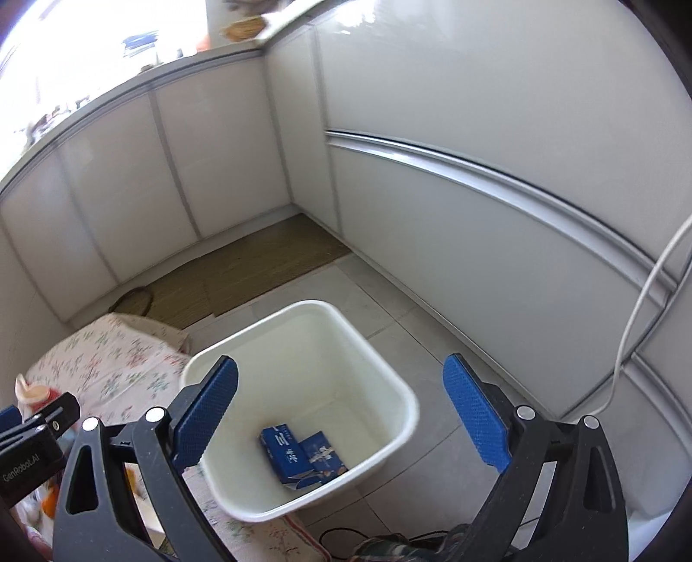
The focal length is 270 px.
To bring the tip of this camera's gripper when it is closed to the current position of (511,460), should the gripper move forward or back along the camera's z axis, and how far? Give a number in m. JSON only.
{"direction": "back", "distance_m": 0.083}

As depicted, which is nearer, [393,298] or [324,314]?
[324,314]

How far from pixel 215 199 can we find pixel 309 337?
761 millimetres

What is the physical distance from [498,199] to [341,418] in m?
0.450

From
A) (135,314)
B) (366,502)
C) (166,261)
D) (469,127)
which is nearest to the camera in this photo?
(469,127)

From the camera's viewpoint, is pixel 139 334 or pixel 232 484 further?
pixel 139 334

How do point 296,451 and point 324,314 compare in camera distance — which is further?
point 296,451

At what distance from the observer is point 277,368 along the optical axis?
375 mm

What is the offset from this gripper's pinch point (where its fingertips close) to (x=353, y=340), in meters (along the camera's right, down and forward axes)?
(0.013, 0.026, 0.175)

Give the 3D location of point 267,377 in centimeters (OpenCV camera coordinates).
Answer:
(-11.0, 13.7, 37.5)

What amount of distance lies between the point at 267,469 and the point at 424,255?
1.581 feet

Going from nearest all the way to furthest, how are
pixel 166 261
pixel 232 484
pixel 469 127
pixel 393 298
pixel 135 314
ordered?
pixel 232 484 → pixel 469 127 → pixel 393 298 → pixel 135 314 → pixel 166 261

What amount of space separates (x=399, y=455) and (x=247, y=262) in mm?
773

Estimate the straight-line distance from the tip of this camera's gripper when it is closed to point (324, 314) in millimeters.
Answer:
218

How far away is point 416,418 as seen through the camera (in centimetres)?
21.9

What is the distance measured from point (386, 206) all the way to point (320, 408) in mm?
425

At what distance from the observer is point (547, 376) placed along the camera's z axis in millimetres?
312

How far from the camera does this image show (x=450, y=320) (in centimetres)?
50.3

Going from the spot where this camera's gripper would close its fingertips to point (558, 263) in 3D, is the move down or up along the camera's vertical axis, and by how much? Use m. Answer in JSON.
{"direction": "up", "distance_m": 0.065}

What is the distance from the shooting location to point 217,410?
0.273 ft

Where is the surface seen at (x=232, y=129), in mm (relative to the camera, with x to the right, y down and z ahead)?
(-377, -545, 757)

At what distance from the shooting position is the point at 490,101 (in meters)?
0.224

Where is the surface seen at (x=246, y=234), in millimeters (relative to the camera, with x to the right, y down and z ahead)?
(-387, -214, 1038)

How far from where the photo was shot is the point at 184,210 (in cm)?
82.3

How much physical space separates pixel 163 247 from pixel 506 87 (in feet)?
3.561

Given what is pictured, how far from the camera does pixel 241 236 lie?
1031mm

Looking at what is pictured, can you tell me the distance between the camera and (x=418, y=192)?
423mm
